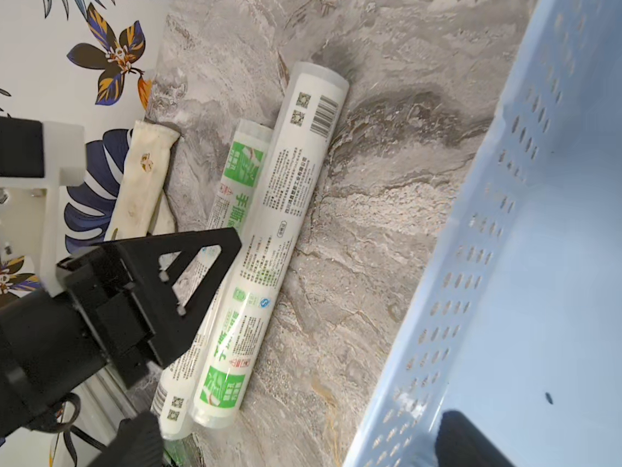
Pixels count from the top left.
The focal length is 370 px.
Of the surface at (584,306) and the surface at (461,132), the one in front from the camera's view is the surface at (584,306).
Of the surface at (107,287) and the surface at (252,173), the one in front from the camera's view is the surface at (107,287).
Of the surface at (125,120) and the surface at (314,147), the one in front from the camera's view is the surface at (314,147).
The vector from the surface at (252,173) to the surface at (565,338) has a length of 258 millimetres.
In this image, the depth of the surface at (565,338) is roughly 204 millimetres.
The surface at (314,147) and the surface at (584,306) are 205 millimetres apart.
